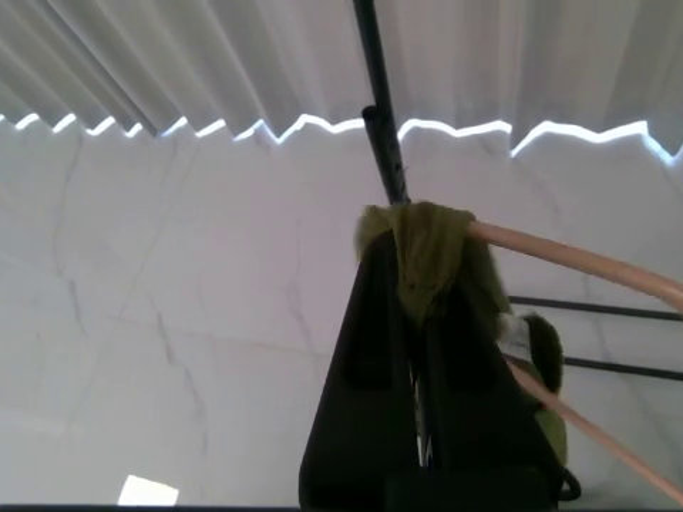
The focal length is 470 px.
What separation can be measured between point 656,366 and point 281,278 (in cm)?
97.6

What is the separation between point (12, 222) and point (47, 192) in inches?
6.22

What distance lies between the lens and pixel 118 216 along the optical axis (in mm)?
1606

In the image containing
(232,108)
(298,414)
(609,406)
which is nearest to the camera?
(609,406)

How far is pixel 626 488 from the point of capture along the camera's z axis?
941mm

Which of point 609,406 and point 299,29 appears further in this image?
point 299,29

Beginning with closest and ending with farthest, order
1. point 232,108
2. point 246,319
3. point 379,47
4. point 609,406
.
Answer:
point 379,47, point 609,406, point 246,319, point 232,108

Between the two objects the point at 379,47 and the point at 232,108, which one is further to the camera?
the point at 232,108

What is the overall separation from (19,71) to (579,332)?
6.653ft

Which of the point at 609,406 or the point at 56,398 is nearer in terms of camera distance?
the point at 609,406

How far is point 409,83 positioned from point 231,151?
2.136 ft

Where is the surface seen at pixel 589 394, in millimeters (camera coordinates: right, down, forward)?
(570, 319, 1035)

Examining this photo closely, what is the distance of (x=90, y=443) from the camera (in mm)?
1236

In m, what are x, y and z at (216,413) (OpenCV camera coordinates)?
(-0.321, 0.408, 1.212)

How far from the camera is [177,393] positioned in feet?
4.134

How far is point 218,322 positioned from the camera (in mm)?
1338

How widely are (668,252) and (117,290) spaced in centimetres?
156.0

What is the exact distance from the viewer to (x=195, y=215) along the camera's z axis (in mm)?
1535

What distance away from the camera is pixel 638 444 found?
0.966 m

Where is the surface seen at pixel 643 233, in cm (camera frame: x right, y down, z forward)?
(78.8, -5.7, 116.9)

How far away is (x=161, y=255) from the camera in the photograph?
4.894 ft

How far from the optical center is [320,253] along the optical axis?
1.369 metres

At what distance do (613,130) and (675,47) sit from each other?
0.276 m
